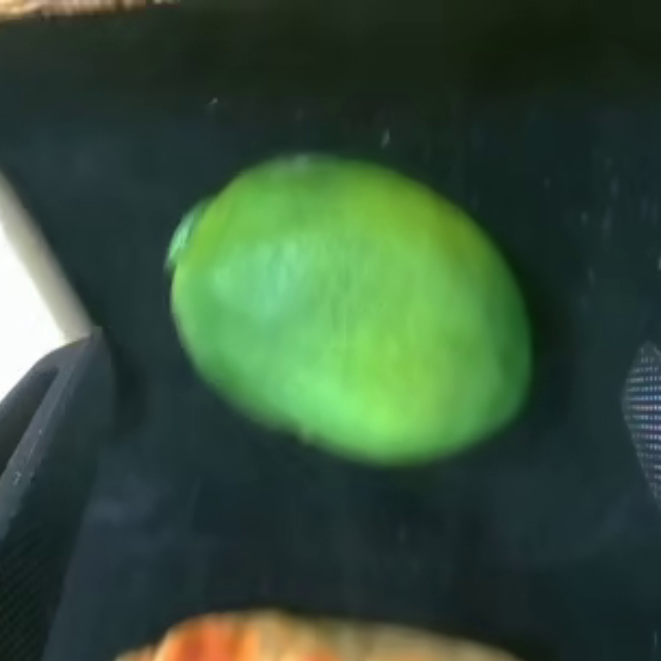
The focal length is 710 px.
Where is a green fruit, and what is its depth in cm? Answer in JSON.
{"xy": [351, 316], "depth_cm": 13.4}
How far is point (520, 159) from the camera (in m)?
0.18
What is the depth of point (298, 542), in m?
0.21
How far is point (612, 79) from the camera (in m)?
0.17
